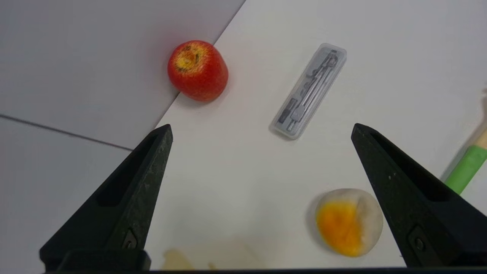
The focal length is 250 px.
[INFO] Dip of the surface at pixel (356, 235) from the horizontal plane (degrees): 18°
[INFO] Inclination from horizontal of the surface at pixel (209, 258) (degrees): 1°
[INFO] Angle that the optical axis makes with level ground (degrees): 63°
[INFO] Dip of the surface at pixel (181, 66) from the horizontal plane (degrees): 6°
